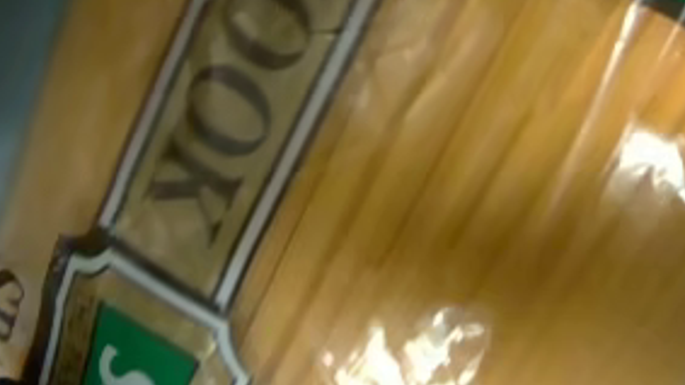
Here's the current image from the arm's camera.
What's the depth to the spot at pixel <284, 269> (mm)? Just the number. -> 81
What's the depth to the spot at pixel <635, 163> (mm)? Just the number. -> 71
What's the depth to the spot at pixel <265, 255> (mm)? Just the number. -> 81
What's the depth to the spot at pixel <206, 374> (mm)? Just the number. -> 88
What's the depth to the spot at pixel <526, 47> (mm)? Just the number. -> 67
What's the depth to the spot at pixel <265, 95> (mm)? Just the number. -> 76
